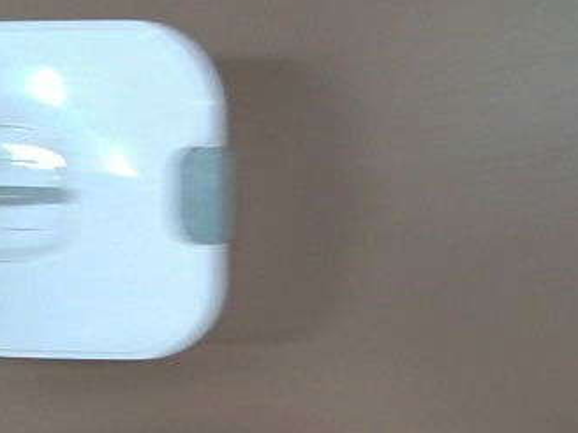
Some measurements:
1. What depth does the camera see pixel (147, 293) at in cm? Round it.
48 cm
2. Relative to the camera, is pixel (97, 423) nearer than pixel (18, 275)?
no
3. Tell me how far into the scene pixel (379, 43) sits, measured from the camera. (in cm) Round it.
62 cm
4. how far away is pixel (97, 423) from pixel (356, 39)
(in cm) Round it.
44 cm
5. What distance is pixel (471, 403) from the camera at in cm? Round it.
61 cm
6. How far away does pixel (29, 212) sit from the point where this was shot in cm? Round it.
49 cm
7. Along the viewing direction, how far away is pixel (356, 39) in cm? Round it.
62 cm
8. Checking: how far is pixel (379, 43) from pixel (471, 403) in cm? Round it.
33 cm
